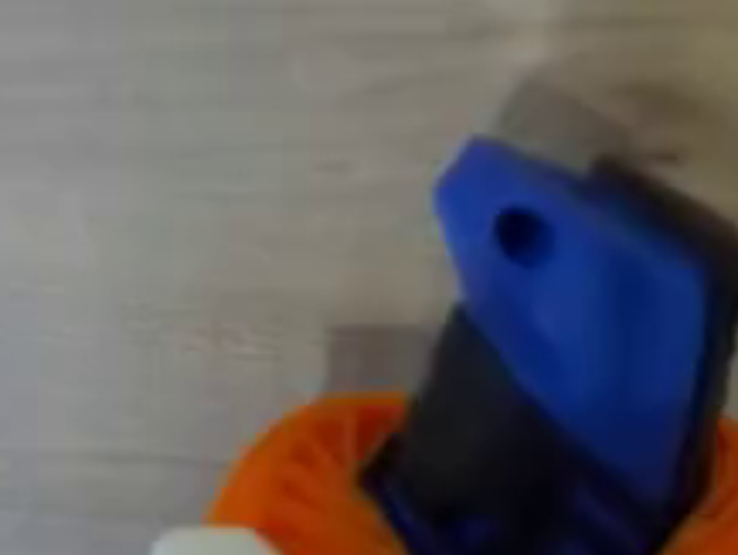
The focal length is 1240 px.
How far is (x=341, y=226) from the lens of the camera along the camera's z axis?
0.701ft

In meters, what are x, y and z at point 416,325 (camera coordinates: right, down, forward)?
(0.009, 0.008, 0.218)

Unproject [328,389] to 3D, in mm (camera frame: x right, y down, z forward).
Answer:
(-7, 20, 222)

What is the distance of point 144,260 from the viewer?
21.7cm

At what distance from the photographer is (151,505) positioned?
23.0 centimetres

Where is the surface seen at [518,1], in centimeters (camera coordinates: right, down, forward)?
(2.4, -4.4, 20.1)

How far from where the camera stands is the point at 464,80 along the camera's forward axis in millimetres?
205

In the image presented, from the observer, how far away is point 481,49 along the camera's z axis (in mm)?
204

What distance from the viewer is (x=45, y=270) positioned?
0.219 meters

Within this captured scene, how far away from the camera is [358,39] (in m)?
0.204

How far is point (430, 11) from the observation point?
0.203 meters

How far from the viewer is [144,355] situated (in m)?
0.222
